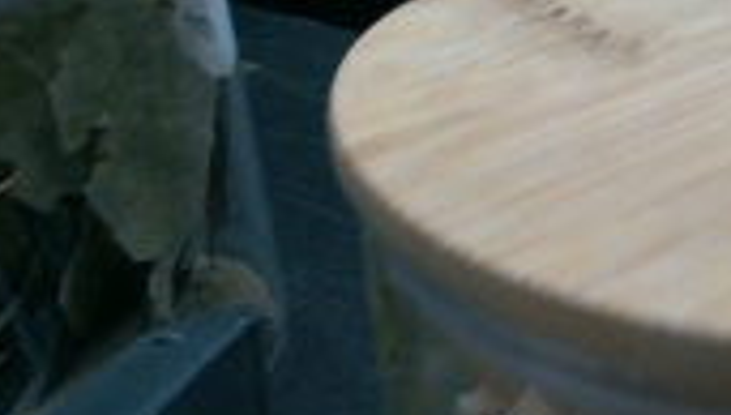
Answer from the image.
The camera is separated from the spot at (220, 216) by 0.154 metres.
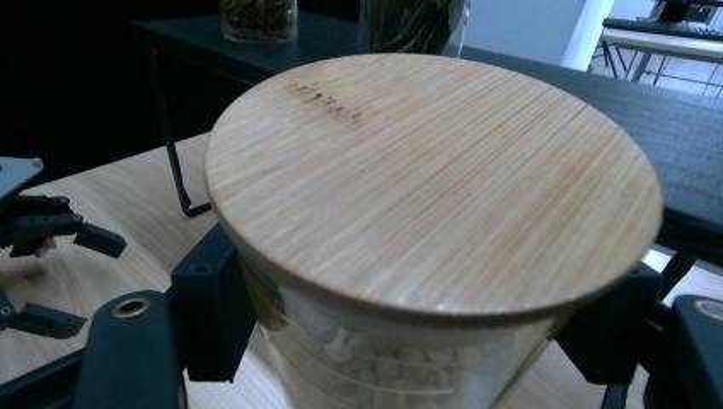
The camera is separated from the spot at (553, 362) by 0.322 metres.
